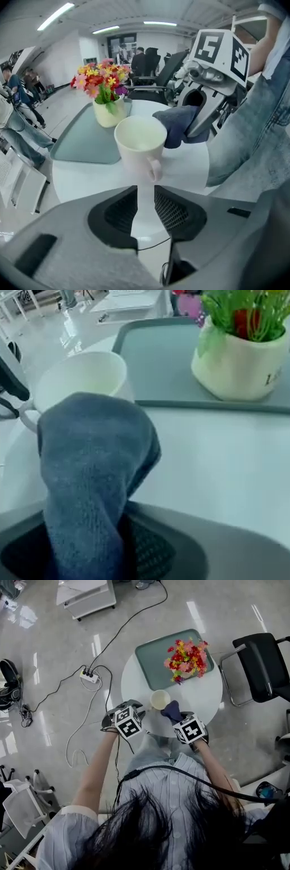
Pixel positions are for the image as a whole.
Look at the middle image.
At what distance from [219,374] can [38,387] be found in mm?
184

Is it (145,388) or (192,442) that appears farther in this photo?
(145,388)

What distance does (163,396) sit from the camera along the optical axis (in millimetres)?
222

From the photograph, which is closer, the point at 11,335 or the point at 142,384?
the point at 142,384

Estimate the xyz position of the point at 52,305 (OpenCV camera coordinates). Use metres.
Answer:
(-1.760, -2.754, 2.579)

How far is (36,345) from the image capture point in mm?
1686

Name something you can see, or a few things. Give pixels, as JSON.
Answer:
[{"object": "dark blue cloth", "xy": [88, 513]}]

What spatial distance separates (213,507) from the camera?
15.3 cm

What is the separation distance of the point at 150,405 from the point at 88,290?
11.556 ft

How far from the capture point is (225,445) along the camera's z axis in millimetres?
183

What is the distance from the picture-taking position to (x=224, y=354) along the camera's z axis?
16.5 cm

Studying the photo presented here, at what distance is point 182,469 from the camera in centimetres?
17.3

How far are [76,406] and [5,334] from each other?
11.716 feet

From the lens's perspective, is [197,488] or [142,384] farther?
[142,384]

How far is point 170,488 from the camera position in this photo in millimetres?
164

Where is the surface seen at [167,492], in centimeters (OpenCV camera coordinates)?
(2.3, 5.3, 16.2)

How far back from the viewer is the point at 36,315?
2.407m

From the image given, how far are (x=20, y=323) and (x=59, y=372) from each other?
3853 mm
